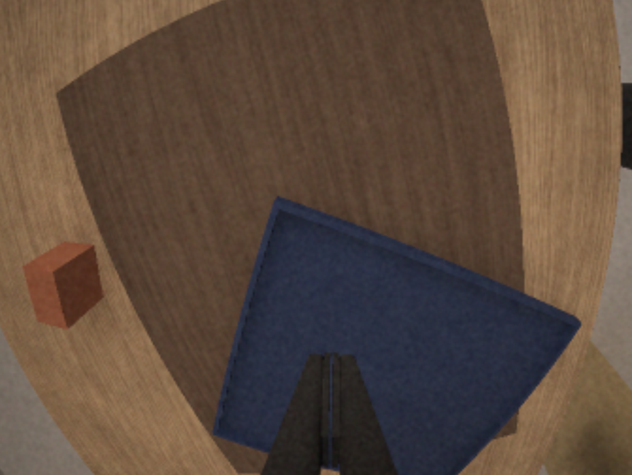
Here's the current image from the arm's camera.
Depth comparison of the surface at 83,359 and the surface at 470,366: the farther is the surface at 83,359.
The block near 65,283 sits 210 millimetres from the camera.
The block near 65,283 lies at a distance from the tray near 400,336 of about 243 millimetres.
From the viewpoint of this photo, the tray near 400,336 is 239 millimetres away.
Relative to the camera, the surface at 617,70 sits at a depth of 165 millimetres.
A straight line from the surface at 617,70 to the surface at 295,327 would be 295 millimetres long.
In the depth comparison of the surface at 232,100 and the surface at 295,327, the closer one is the surface at 232,100.
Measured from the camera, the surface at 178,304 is 252 millimetres away.
